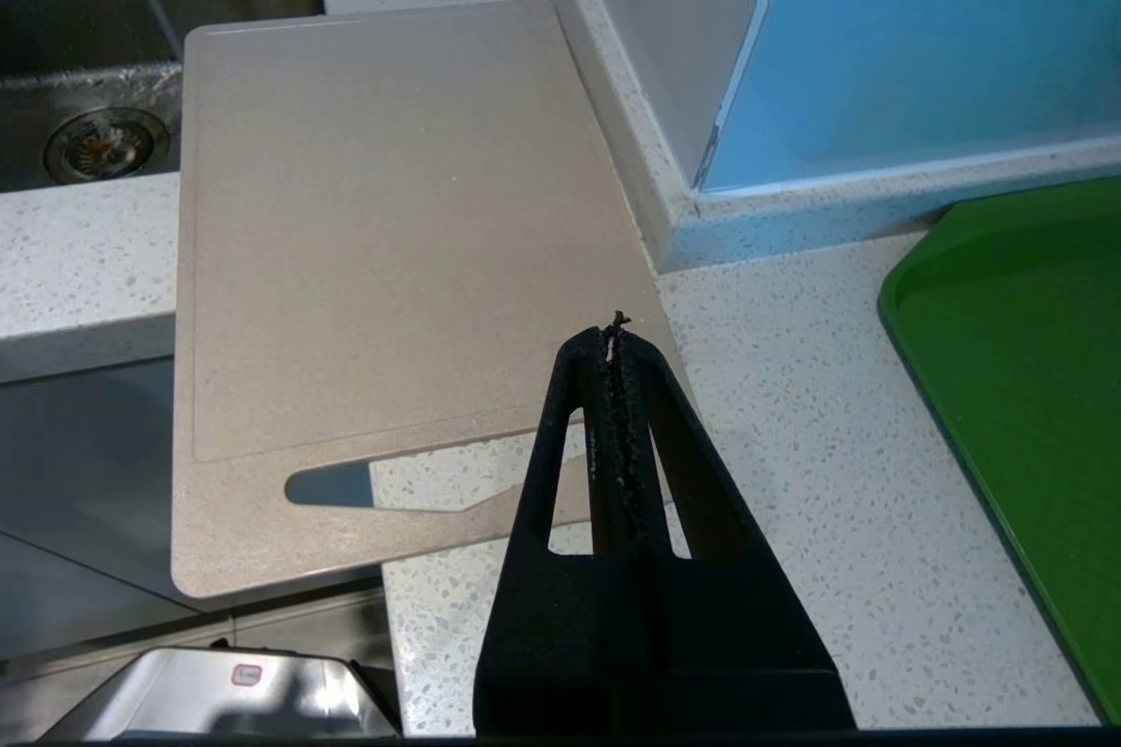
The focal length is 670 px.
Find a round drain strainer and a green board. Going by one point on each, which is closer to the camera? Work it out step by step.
Round drain strainer: at (107, 141), depth ≈ 65.0 cm
Green board: at (1043, 299), depth ≈ 38.5 cm
Comparison: 38.5 < 65.0
Closer to the camera: green board
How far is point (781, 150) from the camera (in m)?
0.330
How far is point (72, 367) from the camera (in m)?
0.358
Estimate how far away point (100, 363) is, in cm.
35.9
